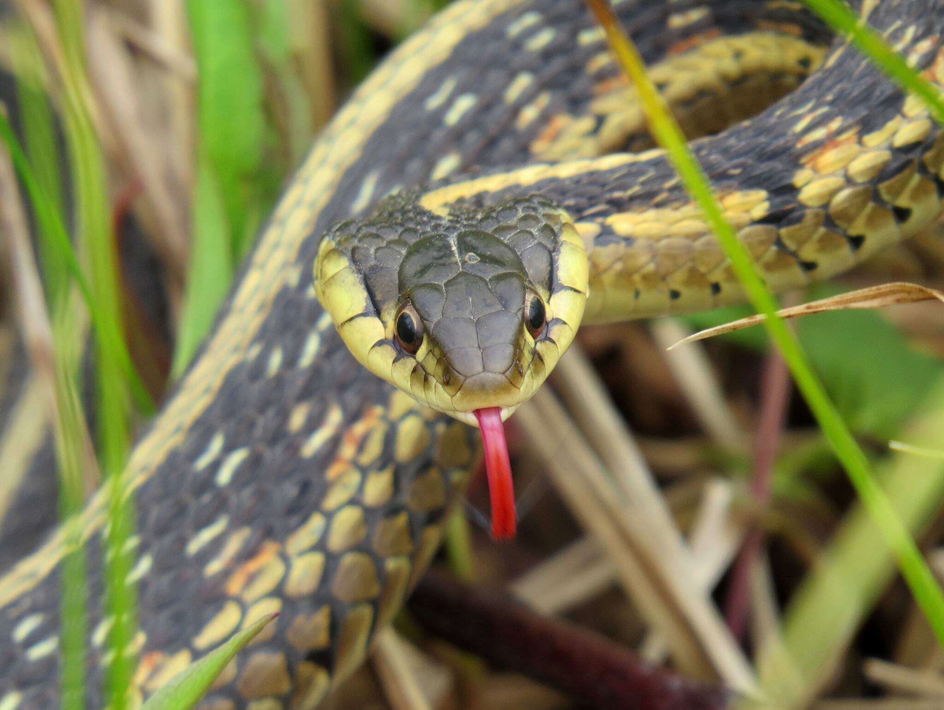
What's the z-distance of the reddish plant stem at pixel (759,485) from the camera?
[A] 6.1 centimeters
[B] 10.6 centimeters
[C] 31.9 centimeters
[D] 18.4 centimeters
B

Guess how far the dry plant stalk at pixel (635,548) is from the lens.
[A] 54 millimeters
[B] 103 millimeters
B

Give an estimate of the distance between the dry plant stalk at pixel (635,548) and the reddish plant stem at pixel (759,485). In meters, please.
0.010 meters

